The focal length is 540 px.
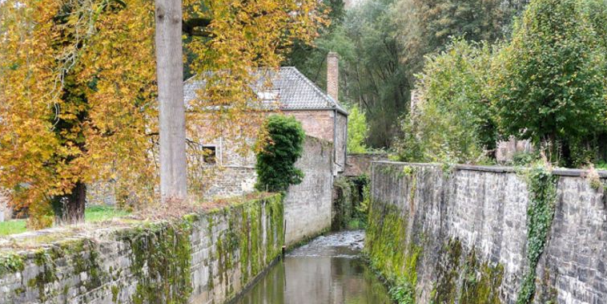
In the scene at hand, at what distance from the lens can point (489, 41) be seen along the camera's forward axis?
2998 cm

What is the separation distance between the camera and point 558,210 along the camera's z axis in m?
6.19

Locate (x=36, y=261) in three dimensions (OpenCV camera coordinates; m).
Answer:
(-2.41, 0.98, 4.82)

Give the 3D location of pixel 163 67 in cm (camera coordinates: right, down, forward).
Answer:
(-274, -165, 1051)

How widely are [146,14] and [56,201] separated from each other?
494cm

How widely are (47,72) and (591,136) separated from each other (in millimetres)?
15893

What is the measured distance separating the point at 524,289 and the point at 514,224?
0.96m

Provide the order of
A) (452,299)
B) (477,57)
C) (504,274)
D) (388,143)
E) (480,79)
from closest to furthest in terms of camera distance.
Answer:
(504,274) → (452,299) → (480,79) → (477,57) → (388,143)

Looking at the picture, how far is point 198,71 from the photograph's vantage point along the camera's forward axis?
12.4 metres

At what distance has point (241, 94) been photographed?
490 inches

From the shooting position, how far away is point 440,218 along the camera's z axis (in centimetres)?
1130

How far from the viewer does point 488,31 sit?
2953 centimetres

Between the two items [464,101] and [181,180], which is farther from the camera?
[464,101]

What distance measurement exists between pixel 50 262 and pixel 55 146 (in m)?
6.88

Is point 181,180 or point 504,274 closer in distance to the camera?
point 504,274

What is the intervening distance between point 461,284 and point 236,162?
13381 mm

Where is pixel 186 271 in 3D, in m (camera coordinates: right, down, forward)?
(-1.97, 2.01, 9.04)

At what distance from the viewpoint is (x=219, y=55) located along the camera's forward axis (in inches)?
472

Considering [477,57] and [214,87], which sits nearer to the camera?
[214,87]

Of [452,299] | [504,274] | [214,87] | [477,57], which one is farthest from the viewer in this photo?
[477,57]

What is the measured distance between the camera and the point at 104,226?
6818 millimetres

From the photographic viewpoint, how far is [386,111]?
46650 mm

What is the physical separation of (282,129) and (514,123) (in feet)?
28.1
